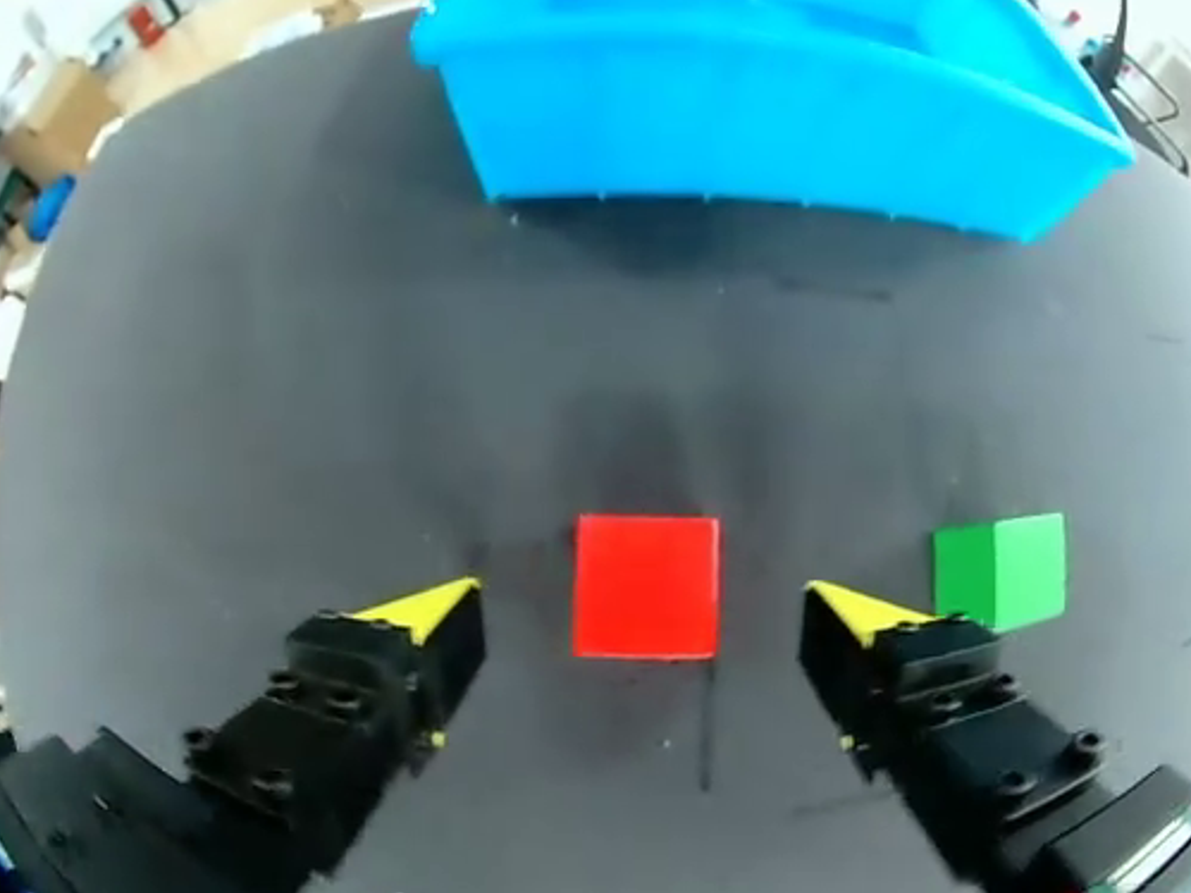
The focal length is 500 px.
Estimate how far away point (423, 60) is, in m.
0.093
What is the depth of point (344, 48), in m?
0.187
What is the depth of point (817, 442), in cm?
13.6
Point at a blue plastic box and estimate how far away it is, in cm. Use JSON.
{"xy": [762, 70], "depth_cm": 10.2}
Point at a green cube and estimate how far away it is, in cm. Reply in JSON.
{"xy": [1003, 564], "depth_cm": 9.9}
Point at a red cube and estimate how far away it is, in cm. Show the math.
Position in the image: (645, 586)
Opposite edges: (573, 585), (719, 591)
Span in the image = √((719 - 573)² + (591 - 585)²) = 146 px
Physical span ≈ 3.0 cm
Distance = focal length · physical span / span in the image = 500 · 3.0 / 146 = 10.3 cm
